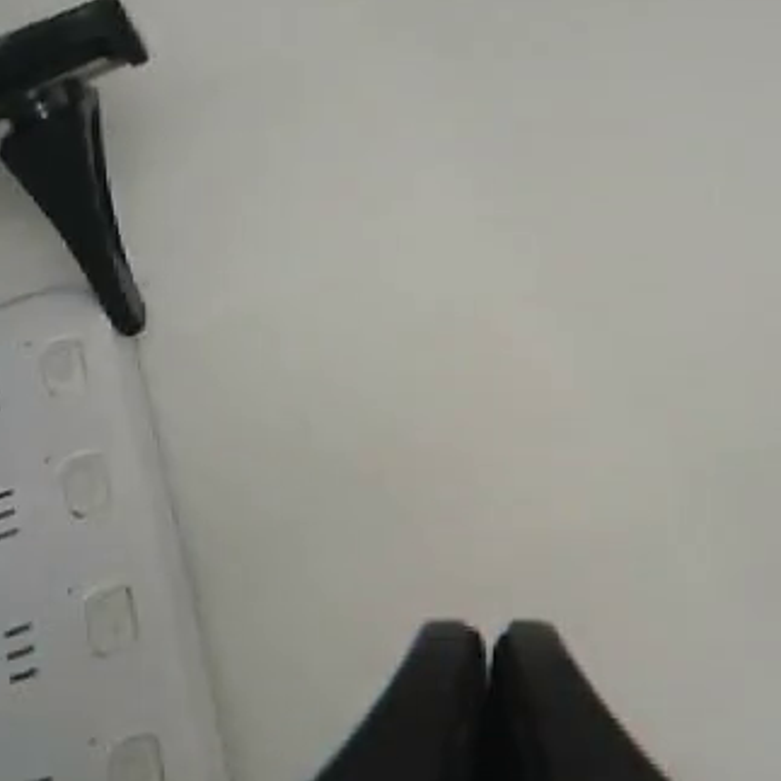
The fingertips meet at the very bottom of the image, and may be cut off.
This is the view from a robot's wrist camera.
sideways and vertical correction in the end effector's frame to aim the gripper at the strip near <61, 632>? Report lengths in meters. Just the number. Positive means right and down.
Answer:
-0.110, 0.090
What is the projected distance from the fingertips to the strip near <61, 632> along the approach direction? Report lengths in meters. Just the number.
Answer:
0.184
